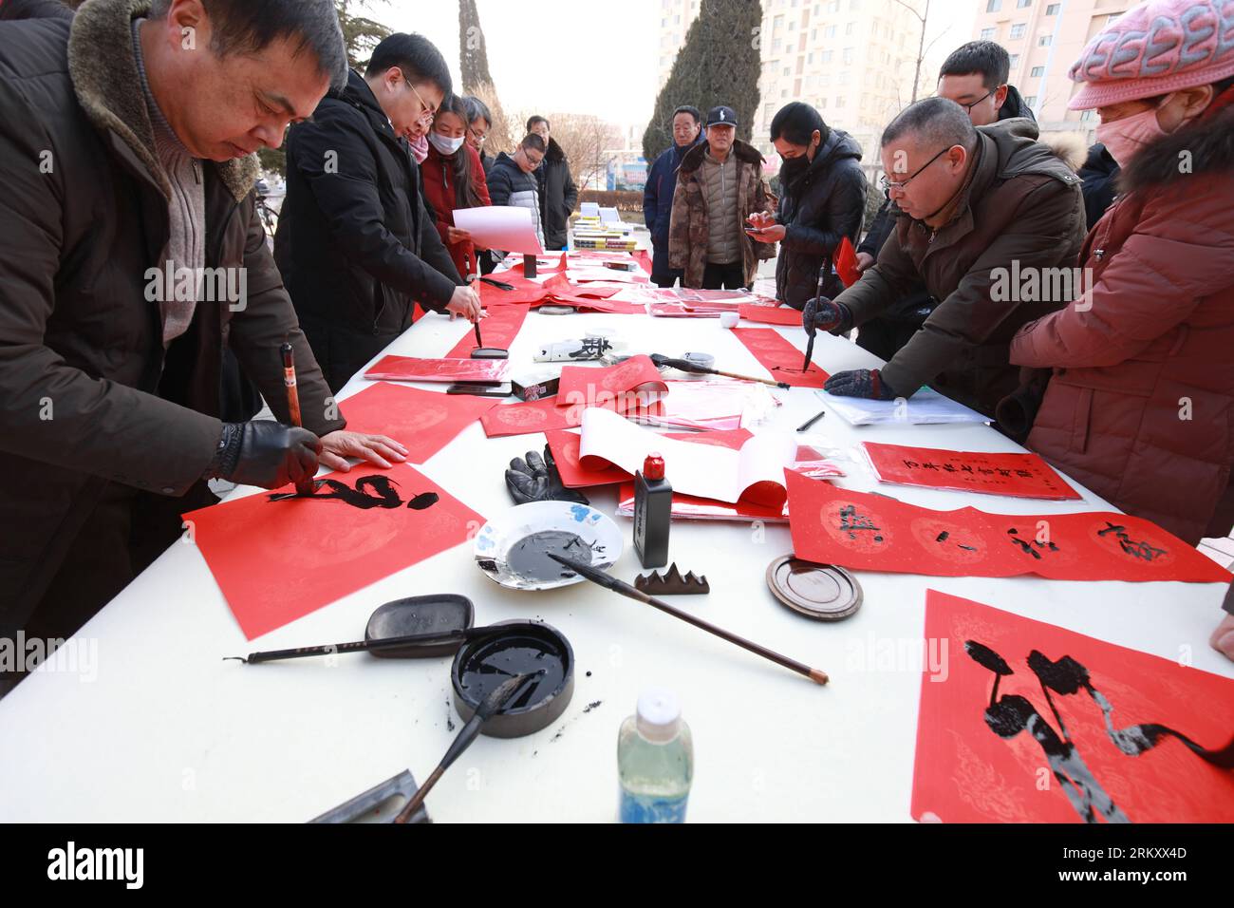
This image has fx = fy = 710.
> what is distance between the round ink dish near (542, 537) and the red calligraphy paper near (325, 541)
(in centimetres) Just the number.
28.8
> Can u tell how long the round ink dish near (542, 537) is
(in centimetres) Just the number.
18.8
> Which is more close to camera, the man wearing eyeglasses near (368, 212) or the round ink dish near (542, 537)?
round ink dish
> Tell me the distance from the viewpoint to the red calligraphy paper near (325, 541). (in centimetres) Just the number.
93.8
